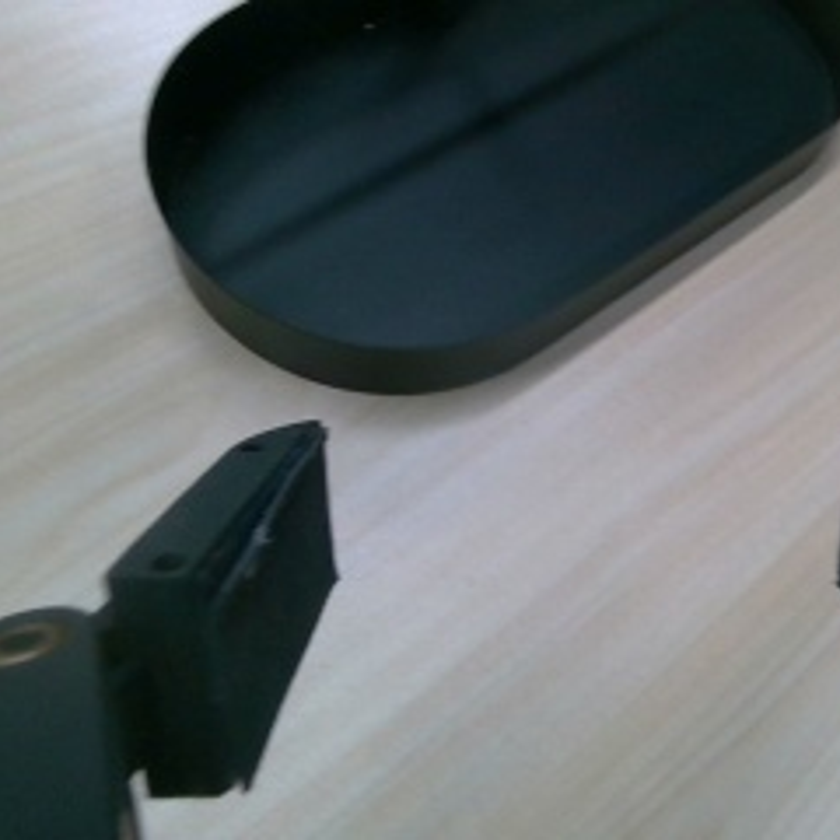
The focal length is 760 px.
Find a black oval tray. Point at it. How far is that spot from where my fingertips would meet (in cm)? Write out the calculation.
Where the fingertips would meet: at (579, 470), depth ≈ 11.4 cm
Black oval tray: at (439, 166), depth ≈ 27.7 cm
Forward = object depth − fingertip depth = 27.7 − 11.4 = 16.3 cm
Right of the fingertips ≈ -3.7 cm
Down from the fingertips ≈ -10.0 cm
Distance = √(forward² + right² + down²) = √(16.3² + (-3.7)² + (-10.0)²) = 19.5 cm
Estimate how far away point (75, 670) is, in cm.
6.1
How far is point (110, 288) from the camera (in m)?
0.24
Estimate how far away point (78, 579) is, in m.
0.20
